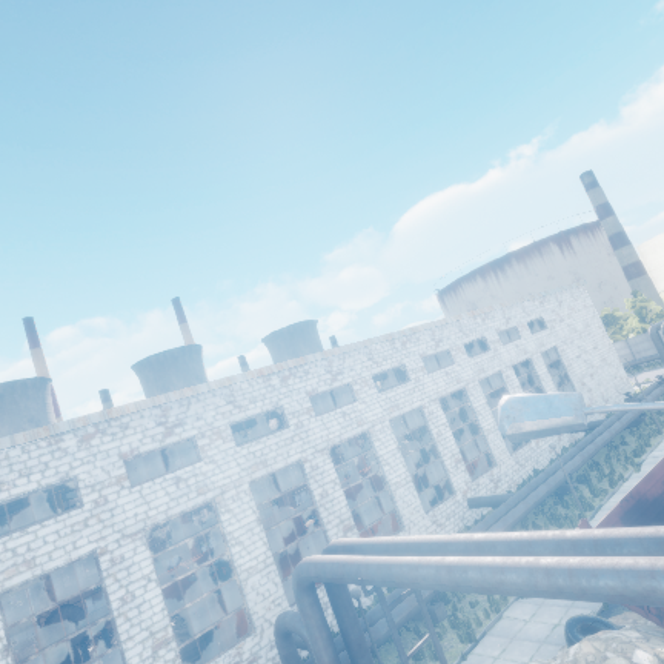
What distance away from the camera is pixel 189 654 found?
22048mm

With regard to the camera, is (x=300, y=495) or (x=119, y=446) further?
(x=300, y=495)

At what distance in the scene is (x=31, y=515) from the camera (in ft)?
68.1

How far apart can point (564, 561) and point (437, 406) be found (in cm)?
2188

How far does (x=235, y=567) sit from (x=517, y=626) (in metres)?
10.0

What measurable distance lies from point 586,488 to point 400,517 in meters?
10.0

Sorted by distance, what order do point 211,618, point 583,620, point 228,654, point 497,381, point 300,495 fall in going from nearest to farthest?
point 583,620 < point 228,654 < point 211,618 < point 497,381 < point 300,495

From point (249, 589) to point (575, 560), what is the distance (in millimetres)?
14800

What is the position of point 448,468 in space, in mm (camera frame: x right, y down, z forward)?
(6389, 7667, 27845)

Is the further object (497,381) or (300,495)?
(300,495)

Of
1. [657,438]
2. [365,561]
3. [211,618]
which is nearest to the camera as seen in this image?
[365,561]

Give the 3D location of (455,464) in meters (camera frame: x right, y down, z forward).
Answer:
(6.93, 7.62, 28.32)

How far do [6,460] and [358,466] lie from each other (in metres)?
35.6

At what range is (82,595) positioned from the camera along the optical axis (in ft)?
102

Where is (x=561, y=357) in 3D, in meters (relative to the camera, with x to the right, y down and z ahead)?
(18.28, 2.15, 40.38)

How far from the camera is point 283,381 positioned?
23015 mm

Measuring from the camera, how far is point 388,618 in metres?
10.4

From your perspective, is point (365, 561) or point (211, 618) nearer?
point (365, 561)

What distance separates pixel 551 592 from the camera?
293 inches

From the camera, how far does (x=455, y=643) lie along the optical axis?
1660 cm

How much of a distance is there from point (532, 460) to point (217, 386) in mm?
22694

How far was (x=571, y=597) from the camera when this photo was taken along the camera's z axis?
7.24 meters

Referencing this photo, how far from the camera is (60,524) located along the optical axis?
15.7 m
